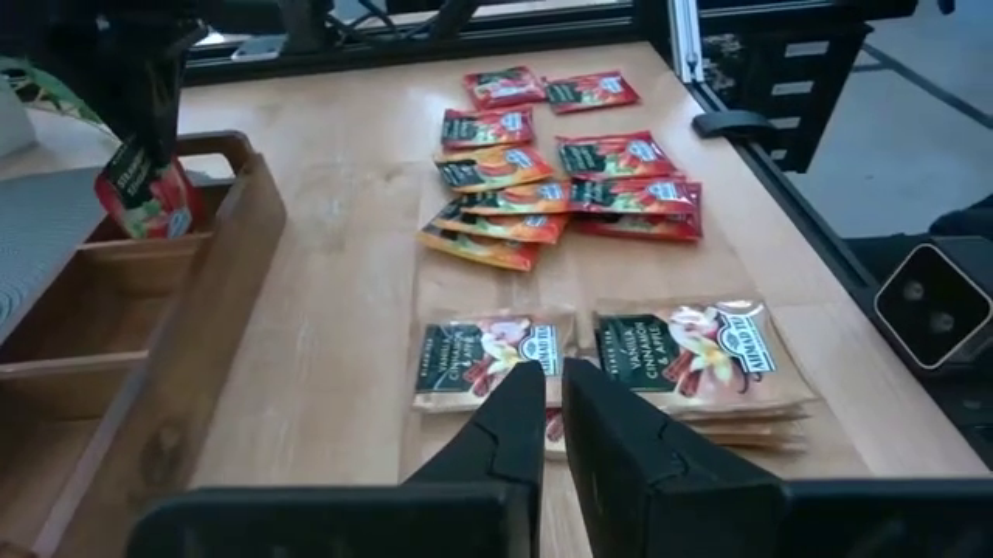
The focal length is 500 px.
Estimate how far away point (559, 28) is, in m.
0.532
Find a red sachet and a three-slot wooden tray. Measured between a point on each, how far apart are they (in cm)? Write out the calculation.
Red sachet: pixel (505, 87), depth ≈ 46.4 cm
Three-slot wooden tray: pixel (118, 462), depth ≈ 17.7 cm
Offset across the image ≈ 28.3 cm
Depth offset = 46.4 - 17.7 = 28.7 cm
Straight-line distance = √(offset across the image² + depth offset²) = √(28.3² + 28.7²) = 40.3 cm
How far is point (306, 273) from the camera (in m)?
0.305
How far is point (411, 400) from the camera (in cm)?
23.2
